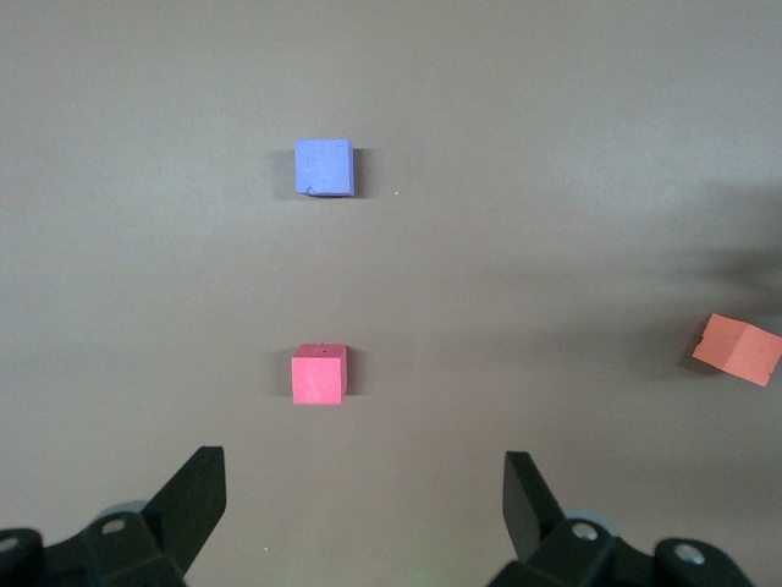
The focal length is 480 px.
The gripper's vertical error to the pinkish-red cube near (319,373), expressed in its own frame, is 0.06 m down.
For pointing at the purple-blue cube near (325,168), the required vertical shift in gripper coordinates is up.
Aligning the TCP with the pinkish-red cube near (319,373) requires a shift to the left.
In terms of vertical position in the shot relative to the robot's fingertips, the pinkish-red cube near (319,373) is further up.
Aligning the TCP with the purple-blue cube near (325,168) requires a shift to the left.
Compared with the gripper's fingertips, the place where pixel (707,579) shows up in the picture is lower.
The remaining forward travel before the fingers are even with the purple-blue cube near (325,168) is 0.38 m.
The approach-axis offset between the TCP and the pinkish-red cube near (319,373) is 0.40 m.
